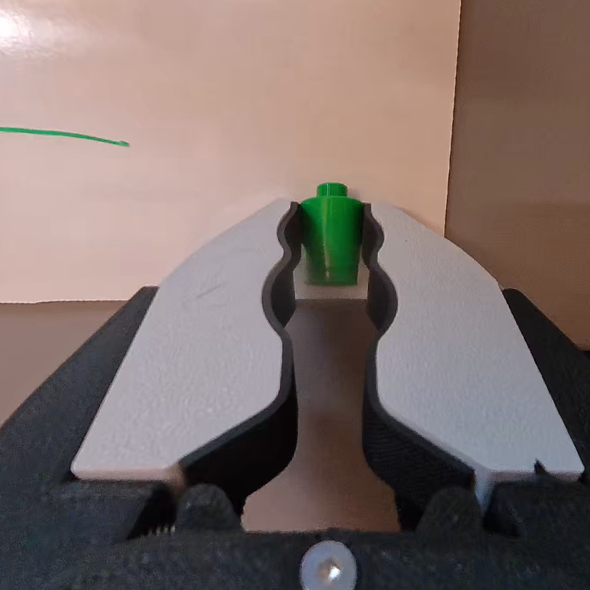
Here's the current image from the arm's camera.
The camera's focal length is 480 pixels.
Give me the direct distance from point column 176, row 397 to point column 352, row 519. [millimeters] Leave out the unit.
Answer: 128
what depth is point column 313, row 192 at
[millimeters] Leave out the unit.
Answer: 145
Measure how far point column 88, row 300 and point column 73, row 88 are from each other. [millimeters] Leave out the unit.
Answer: 61
Depth to point column 273, row 240, please. [millimeters] Leave out the unit.
Answer: 110
